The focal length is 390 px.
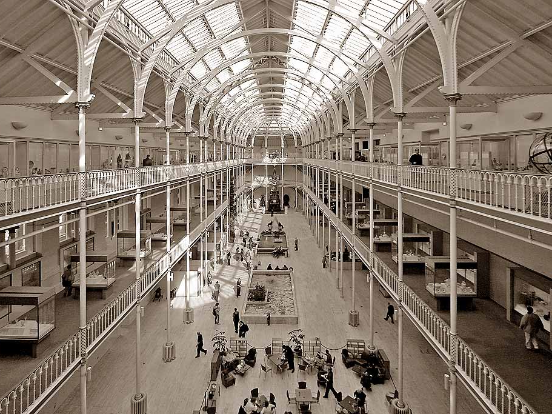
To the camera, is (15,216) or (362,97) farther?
(362,97)

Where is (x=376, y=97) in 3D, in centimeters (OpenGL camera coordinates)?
(672, 735, -2649)

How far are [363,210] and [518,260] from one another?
16.7 metres

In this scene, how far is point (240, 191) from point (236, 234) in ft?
28.9

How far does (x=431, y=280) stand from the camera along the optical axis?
1398 cm

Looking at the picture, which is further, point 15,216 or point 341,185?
point 341,185

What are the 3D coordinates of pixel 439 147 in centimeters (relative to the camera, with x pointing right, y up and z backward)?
(983, 357, -2393)

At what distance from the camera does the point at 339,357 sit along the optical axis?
1734 cm

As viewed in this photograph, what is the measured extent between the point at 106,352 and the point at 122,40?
13227 mm

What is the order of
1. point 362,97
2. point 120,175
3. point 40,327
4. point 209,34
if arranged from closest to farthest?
1. point 40,327
2. point 120,175
3. point 209,34
4. point 362,97

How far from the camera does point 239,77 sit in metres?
26.1

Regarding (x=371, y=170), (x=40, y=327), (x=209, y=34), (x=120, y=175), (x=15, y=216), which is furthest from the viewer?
(x=209, y=34)

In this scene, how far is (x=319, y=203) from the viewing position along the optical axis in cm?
3667

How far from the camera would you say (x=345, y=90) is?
86.2ft

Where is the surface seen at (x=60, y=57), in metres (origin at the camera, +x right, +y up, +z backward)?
(-7.55, 5.21, -13.43)

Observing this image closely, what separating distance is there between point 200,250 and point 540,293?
65.7 ft

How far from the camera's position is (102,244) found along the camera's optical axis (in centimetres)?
2225

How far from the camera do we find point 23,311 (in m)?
10.7

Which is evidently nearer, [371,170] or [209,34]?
[371,170]

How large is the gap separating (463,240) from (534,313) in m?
6.42

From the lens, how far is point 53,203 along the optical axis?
9.62 m

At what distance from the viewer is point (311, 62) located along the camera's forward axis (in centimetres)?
2201

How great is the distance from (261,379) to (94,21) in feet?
45.6
